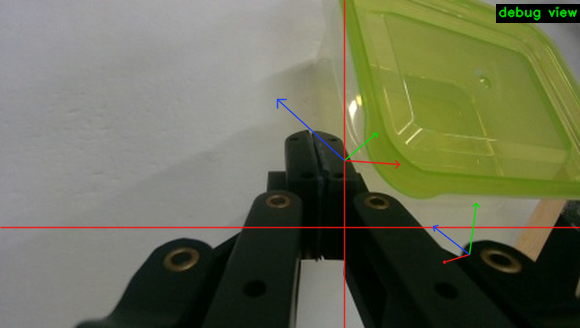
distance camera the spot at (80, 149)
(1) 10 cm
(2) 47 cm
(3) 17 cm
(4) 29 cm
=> (1) 10 cm
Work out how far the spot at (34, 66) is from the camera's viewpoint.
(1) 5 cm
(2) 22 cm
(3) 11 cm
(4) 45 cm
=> (3) 11 cm
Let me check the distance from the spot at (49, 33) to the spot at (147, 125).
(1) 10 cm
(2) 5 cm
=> (2) 5 cm
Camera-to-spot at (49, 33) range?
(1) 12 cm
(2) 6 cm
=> (1) 12 cm
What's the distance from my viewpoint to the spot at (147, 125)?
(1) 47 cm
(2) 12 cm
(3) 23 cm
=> (2) 12 cm
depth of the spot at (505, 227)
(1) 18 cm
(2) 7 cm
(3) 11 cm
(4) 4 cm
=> (1) 18 cm
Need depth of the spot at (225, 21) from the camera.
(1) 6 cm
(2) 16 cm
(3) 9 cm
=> (2) 16 cm
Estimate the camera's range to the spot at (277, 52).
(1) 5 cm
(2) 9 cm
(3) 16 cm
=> (3) 16 cm
